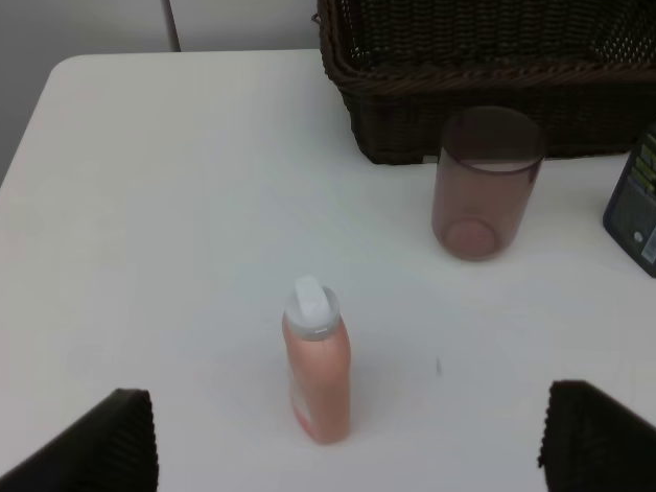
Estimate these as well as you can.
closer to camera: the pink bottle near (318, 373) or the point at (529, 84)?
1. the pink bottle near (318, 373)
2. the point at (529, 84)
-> 1. the pink bottle near (318, 373)
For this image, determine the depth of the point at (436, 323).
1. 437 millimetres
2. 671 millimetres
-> 1. 437 millimetres
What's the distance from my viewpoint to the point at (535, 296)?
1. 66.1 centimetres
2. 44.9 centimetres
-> 2. 44.9 centimetres
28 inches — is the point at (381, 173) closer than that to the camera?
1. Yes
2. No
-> 1. Yes
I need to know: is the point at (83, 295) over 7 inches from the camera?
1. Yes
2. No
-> 1. Yes
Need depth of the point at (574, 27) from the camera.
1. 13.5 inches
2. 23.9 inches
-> 2. 23.9 inches
